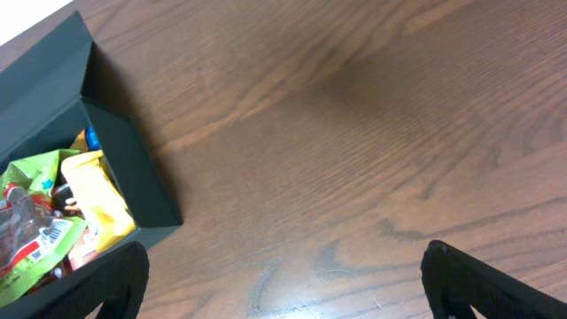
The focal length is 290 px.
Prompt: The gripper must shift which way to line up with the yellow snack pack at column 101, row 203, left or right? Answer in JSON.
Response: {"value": "left"}

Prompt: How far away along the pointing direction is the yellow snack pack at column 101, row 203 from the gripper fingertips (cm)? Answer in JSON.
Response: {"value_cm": 18.7}

